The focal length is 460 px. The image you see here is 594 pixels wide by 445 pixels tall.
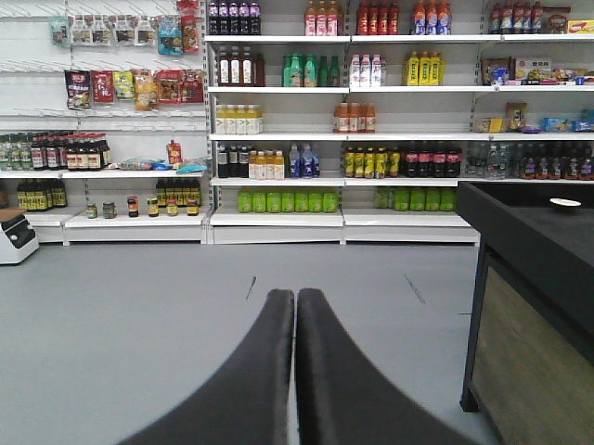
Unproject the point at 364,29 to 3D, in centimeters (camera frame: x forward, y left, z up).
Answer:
(279.1, -42.4, 108.4)

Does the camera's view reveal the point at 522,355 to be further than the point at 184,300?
No

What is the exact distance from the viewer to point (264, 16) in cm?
295.4

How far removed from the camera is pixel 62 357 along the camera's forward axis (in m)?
1.741

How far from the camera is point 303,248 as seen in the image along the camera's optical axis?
2891 millimetres

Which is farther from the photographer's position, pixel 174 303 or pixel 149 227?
pixel 149 227

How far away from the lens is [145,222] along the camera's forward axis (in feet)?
9.694

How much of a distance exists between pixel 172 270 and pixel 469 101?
86.14 inches

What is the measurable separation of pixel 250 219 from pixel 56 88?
156.6 centimetres

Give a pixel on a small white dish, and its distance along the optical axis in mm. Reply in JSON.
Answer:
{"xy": [565, 203], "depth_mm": 1290}

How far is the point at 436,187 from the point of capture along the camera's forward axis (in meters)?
3.086

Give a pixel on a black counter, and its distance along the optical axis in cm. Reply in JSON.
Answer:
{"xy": [529, 233], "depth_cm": 95.6}

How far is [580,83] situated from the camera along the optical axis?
2.767 meters

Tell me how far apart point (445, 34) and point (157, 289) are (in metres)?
2.191

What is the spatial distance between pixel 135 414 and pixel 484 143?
257.1cm

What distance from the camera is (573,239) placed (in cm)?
108.0

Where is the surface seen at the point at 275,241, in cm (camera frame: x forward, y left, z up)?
(296.4, 12.2, -21.6)

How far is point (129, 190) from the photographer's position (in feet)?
10.701
